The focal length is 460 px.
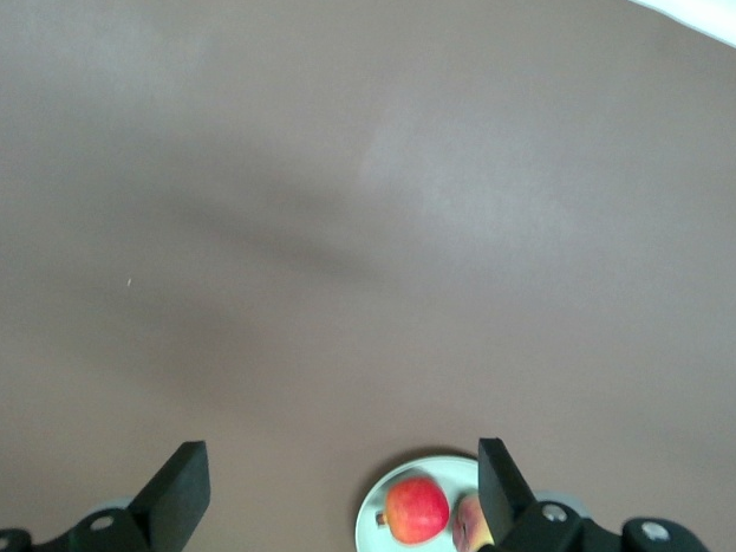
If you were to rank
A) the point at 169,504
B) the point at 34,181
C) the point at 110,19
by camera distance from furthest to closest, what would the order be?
1. the point at 34,181
2. the point at 110,19
3. the point at 169,504

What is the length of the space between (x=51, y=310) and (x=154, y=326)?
5.18 inches

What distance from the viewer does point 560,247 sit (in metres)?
0.512

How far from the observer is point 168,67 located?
50.1 cm

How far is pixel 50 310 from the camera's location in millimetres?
568

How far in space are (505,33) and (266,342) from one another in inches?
17.09

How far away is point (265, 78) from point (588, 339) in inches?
18.57

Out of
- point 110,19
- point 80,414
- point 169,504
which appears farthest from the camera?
point 80,414

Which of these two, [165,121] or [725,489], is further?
[725,489]

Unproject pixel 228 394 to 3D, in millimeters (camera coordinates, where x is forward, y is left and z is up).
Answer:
(575, 175, -149)

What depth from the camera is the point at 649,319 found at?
52.2 centimetres

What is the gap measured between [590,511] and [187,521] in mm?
604

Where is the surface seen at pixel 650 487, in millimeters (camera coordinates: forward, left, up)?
(564, -357, -267)

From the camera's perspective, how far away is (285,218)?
526mm

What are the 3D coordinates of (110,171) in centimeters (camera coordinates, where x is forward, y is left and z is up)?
(52.8, 29.7, 12.0)

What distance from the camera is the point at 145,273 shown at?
550 mm

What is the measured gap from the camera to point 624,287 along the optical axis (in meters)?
0.516

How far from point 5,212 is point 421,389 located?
1.777 ft

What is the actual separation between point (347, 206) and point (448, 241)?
4.75 inches

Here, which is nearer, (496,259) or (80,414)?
(496,259)

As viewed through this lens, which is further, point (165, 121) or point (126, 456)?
point (126, 456)

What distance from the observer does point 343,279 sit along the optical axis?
0.537m

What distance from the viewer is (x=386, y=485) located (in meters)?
0.575
